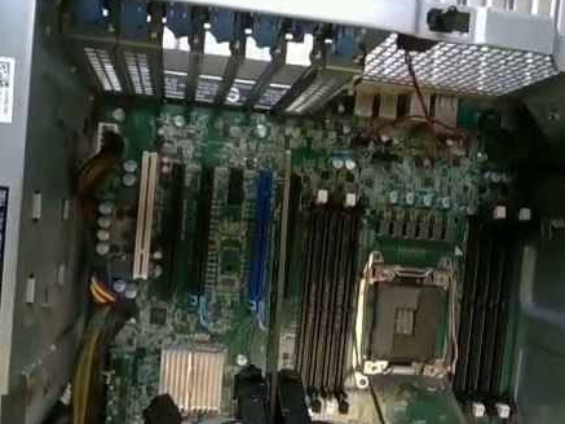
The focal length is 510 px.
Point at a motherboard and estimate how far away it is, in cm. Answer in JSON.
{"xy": [270, 241], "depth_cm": 36.6}
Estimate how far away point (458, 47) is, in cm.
26.2
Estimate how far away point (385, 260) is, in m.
0.378
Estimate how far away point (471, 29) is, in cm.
22.1
